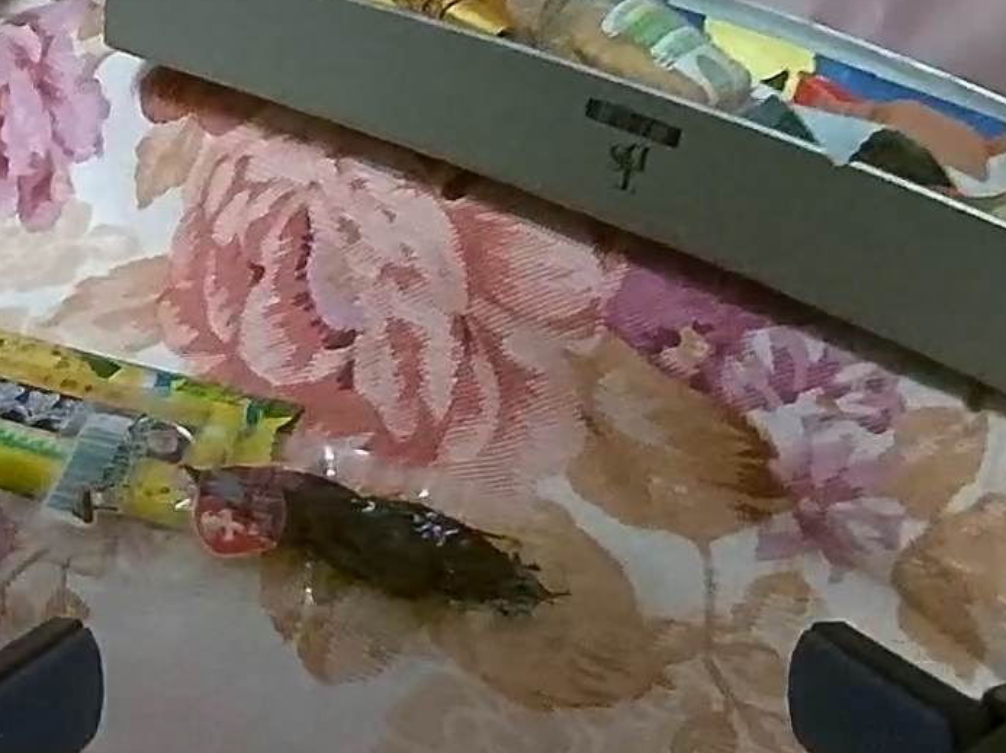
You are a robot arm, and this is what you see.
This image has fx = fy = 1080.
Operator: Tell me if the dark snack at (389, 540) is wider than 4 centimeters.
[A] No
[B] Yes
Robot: A
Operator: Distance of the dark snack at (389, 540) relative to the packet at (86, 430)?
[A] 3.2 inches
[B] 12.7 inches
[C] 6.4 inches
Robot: A
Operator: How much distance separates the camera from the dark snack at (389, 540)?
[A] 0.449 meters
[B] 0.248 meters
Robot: B
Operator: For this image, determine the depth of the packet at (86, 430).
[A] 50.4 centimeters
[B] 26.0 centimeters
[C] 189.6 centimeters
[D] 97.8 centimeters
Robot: B
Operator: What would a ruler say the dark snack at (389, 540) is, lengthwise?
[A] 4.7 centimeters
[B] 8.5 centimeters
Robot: B
